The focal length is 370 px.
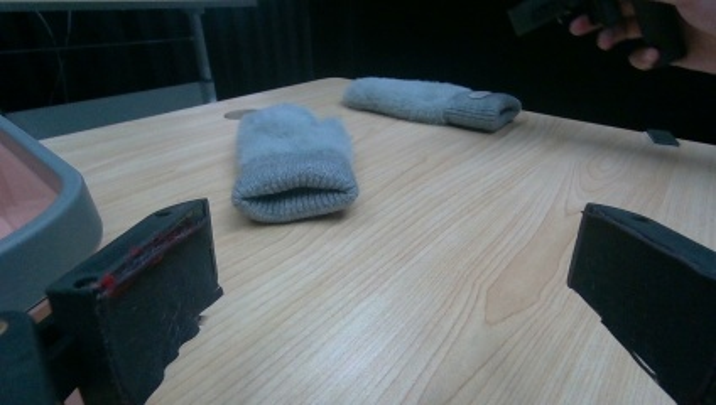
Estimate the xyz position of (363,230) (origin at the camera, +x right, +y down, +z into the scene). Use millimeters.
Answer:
(4, 18, 239)

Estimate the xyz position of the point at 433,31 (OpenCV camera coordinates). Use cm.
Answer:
(14.2, -32.6, 69.4)

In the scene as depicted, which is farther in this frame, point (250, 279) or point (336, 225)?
point (336, 225)

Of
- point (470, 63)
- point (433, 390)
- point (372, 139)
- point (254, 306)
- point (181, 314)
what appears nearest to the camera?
point (181, 314)

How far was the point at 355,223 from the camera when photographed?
0.807 ft

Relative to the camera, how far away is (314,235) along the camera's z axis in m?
0.234

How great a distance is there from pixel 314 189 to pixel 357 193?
0.093 feet

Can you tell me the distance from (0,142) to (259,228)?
0.425 feet

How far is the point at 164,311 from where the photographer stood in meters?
0.069

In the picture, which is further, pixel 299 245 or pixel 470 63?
pixel 470 63

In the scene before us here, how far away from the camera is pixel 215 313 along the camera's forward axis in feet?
0.579

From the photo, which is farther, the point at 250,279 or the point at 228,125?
the point at 228,125

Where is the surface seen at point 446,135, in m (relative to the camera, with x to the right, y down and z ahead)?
(0.096, -0.073, 0.400)

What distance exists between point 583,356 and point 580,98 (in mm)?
472

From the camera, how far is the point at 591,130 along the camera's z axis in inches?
16.38

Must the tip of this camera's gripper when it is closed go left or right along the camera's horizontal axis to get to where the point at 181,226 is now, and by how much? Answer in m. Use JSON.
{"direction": "left", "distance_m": 0.046}

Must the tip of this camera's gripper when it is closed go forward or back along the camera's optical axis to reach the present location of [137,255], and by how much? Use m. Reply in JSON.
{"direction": "back", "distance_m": 0.050}

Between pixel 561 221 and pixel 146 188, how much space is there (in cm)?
31.3

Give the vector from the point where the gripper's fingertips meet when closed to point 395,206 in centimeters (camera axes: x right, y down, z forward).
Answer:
(1.8, -0.5, 15.3)

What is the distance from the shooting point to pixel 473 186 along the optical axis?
0.293 m

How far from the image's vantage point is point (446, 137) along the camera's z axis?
393 millimetres

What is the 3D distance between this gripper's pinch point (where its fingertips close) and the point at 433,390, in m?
0.073

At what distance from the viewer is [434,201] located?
0.890 feet

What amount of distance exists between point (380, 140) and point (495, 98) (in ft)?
0.452

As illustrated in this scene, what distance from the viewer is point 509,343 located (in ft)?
0.523

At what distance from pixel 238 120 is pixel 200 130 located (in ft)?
0.171

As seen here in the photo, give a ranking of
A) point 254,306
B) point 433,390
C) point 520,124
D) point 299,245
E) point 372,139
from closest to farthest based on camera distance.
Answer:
point 433,390 < point 254,306 < point 299,245 < point 372,139 < point 520,124
